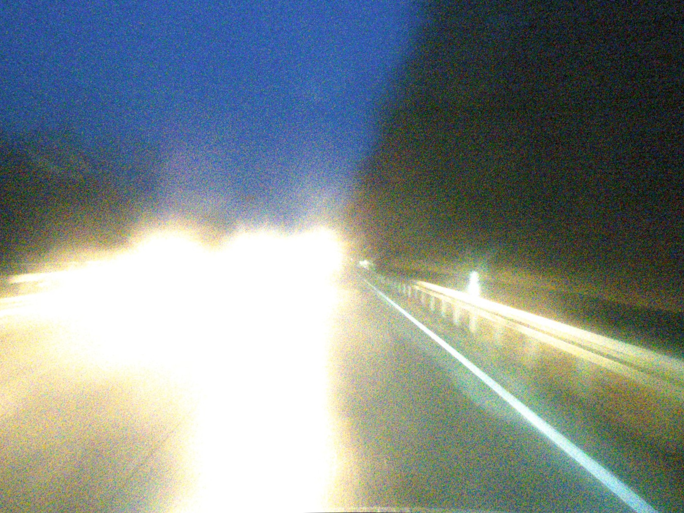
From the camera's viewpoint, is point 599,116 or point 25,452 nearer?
point 25,452

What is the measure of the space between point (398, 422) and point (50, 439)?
298 centimetres

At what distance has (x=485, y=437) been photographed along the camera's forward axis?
233 inches

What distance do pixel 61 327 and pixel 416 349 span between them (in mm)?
7154

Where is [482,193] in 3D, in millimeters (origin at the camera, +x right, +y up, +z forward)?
(6841, 2955, 33585)

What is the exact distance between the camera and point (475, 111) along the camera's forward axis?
25970 mm

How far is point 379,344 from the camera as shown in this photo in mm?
11978

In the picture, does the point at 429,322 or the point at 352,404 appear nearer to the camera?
the point at 352,404

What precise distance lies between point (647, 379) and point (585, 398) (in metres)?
1.80

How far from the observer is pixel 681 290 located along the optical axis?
30.8ft

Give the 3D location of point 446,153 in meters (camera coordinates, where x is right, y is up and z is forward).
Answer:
(5.33, 4.99, 35.02)

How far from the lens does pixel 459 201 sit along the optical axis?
35870 mm

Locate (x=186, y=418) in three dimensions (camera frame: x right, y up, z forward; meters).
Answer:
(-1.46, -1.45, 6.52)

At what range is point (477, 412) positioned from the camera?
6859 millimetres

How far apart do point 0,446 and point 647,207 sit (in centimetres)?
1309

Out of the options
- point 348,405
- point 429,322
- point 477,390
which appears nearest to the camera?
point 348,405

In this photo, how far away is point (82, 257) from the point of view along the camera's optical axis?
13.6m

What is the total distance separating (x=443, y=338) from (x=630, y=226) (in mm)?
5137

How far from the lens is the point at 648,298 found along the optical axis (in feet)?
32.6

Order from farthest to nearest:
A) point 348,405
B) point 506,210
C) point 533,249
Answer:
point 506,210, point 533,249, point 348,405

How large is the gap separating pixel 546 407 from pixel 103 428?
14.3 ft

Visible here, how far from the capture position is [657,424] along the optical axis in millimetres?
6305
